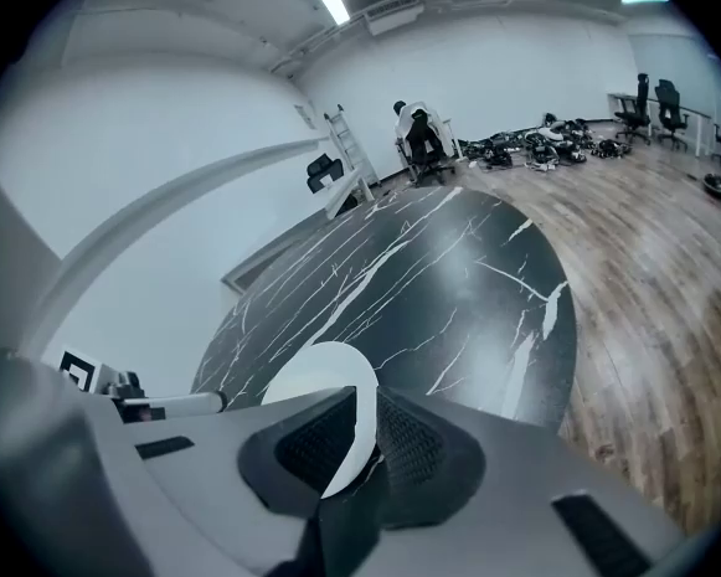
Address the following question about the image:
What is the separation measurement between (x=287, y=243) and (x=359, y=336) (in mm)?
821

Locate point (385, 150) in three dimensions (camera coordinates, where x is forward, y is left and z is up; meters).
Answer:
(3.265, -0.479, 2.776)

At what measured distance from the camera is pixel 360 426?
13.3 centimetres

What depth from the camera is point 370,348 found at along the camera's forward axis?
0.18 m

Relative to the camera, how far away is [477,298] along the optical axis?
0.16 m

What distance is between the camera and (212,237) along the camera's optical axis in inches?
45.48

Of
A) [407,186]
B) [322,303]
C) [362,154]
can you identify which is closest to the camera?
[322,303]

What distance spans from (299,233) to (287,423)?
0.87 metres

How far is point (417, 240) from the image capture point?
0.28m

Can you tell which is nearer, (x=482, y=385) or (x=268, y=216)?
(x=482, y=385)

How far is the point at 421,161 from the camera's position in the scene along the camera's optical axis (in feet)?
7.14

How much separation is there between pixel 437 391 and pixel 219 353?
0.49 meters

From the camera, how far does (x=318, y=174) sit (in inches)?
77.96

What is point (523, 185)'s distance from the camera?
1325 mm

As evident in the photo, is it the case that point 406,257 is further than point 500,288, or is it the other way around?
point 406,257

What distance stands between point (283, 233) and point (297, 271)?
493mm

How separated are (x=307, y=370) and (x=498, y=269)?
224 millimetres

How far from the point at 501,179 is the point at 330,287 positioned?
2.37 metres

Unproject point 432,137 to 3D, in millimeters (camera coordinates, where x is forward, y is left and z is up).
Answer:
(1874, -879, 1894)

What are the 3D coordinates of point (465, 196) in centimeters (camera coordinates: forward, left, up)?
(29.9, -19.4, 17.1)

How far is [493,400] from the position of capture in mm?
99

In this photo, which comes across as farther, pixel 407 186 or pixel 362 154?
pixel 362 154

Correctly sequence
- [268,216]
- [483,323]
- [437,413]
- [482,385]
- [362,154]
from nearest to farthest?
[437,413]
[482,385]
[483,323]
[268,216]
[362,154]
